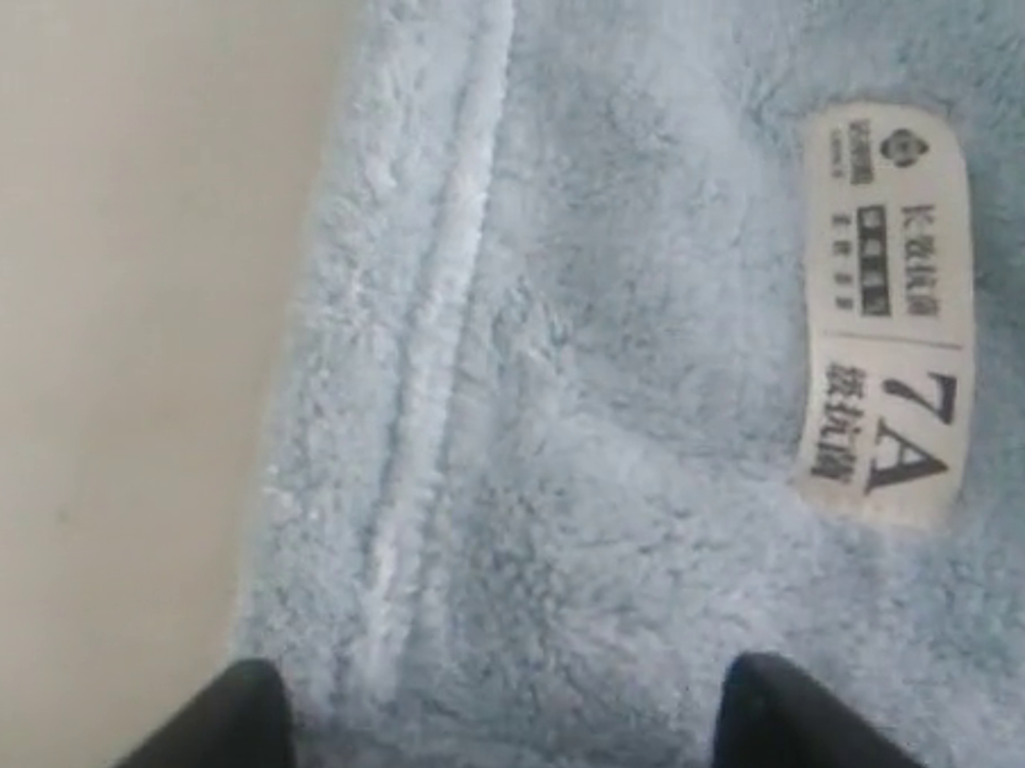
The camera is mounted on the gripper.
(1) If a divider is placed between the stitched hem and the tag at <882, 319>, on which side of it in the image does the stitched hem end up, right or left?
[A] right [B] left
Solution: B
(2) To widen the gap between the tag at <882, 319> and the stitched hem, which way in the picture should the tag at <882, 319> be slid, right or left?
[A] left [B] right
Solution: B
